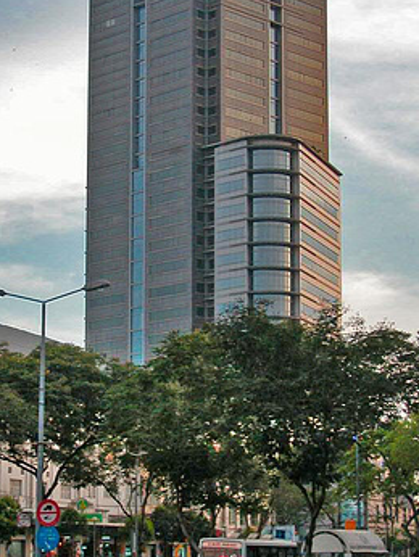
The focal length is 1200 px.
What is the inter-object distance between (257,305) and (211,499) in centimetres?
804

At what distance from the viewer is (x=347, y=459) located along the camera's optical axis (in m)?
70.5

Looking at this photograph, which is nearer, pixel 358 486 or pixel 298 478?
pixel 298 478

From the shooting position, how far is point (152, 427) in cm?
4520

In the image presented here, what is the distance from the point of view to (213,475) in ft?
148

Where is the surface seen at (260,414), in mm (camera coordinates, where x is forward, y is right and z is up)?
(42437, 1797, -4830)

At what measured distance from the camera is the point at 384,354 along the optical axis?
45.1 m

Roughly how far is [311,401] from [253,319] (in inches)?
148

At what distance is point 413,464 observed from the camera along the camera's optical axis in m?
54.3

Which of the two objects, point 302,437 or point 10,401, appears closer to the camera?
point 302,437

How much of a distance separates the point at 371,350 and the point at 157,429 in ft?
27.9

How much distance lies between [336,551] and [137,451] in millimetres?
10066

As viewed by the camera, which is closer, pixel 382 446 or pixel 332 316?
pixel 332 316

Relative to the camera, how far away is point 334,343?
44.0 metres

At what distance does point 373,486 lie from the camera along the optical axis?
65936 mm

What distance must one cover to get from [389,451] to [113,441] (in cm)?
1449

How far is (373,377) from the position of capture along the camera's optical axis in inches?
1693

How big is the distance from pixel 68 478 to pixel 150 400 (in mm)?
10485

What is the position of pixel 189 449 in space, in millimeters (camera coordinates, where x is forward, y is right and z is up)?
(44233, -745, -6361)

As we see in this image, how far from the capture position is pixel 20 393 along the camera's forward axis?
5882cm

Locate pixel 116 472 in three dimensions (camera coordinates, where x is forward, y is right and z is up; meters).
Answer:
(62.11, -4.83, -10.13)
